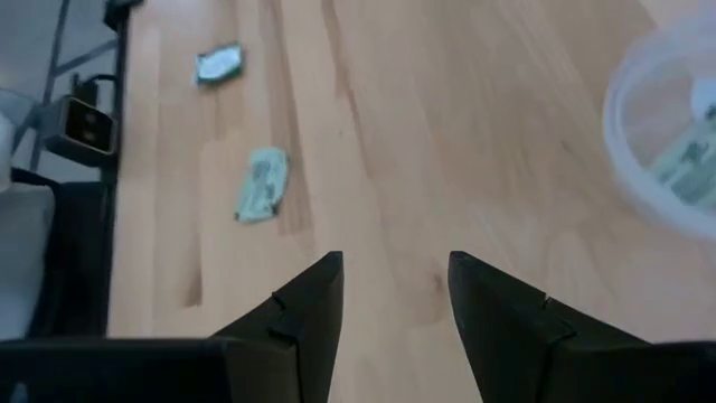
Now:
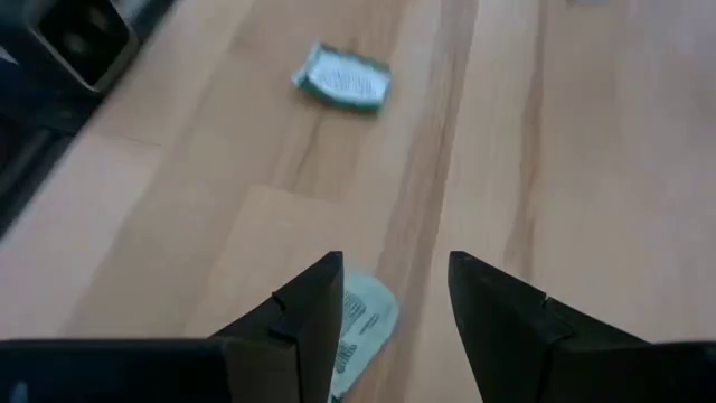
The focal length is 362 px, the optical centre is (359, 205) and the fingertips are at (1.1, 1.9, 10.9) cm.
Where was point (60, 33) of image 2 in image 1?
[80, 133]
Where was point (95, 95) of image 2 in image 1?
[112, 155]
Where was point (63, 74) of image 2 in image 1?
[91, 152]
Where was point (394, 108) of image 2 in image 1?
[250, 61]
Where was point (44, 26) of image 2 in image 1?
[70, 133]
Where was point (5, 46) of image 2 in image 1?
[54, 151]
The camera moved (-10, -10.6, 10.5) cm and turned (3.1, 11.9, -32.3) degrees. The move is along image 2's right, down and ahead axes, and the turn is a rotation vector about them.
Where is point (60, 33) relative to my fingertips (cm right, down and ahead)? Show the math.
In image 1: (80, 133)
Lens distortion: small
With the camera's turn undone = (80, 133) rotated by (-3.1, -11.9, 32.3) degrees = (47, -42)
Parallax in y = -42 - 33 = -75 px
Pixels from centre = -42 - 205 = -247 px
Depth = (focal length * move down - pixels from centre * move ahead) / parallax = (362 * (-10.6) - (-247) * 10.5) / (-75) = (-3837.2 - (-2593.5)) / (-75) = -1243.7 / (-75) = 16.6 cm
Right of the camera = (x - centre x) * depth / focal length = (60 - 359) * 16.6 / 362 = -13.7 cm
Down from the camera = (y - centre y) * depth / focal length = (33 - 205) * 16.6 / 362 = -7.9 cm
Offset = (right, down, depth) - fingertips = (-13.7, -7.9, 16.6) - (1.1, 1.9, 10.9) = (-14.8, -9.8, 5.7) cm
Between the fingers? no
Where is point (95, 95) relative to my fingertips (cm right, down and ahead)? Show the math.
In image 1: (112, 155)
Lens distortion: small
With the camera's turn undone = (112, 155) rotated by (-3.1, -11.9, 32.3) degrees = (67, 2)
Parallax in y = 2 - 95 = -93 px
Pixels from centre = 2 - 205 = -203 px
Depth = (focal length * move down - pixels from centre * move ahead) / parallax = (362 * (-10.6) - (-203) * 10.5) / (-93) = (-3837.2 - (-2131.5)) / (-93) = -1705.7 / (-93) = 18.3 cm
Right of the camera ~ -13.5 cm
Down from the camera ~ -5.6 cm
Offset = (right, down, depth) - fingertips = (-13.5, -5.6, 18.3) - (1.1, 1.9, 10.9) = (-14.6, -7.5, 7.4) cm
Between the fingers? no
